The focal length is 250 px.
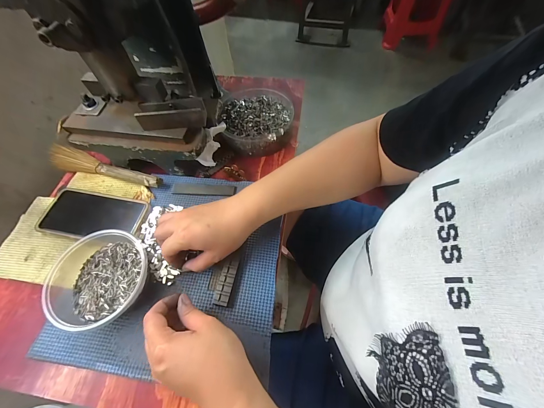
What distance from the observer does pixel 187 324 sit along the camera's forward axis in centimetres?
25.1

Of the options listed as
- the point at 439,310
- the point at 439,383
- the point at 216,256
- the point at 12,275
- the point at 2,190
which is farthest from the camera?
the point at 2,190

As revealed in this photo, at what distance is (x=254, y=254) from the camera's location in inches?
13.26

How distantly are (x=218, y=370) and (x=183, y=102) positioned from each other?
326 millimetres

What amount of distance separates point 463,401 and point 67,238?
1.543 feet

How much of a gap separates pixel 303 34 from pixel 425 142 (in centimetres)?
230.1

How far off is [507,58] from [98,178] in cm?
53.4

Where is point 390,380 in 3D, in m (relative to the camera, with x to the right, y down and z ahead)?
(0.090, 0.133, 0.186)

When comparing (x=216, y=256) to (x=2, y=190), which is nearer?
(x=216, y=256)

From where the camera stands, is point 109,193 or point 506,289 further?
point 109,193

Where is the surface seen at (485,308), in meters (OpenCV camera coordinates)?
(0.134, 0.066, 0.154)

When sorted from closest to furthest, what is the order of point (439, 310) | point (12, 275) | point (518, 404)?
point (518, 404)
point (439, 310)
point (12, 275)

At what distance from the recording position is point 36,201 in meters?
0.401

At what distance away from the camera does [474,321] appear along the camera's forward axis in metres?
0.156

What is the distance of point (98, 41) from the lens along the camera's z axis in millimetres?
267

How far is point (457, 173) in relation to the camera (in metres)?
0.189

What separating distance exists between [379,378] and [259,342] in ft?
0.425

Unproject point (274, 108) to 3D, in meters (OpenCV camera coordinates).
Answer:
(0.005, -0.173, 0.443)

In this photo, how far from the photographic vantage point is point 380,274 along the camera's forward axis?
8.97 inches

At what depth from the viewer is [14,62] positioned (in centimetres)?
45.1

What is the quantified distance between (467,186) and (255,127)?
320 mm

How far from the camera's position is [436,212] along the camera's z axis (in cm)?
19.5
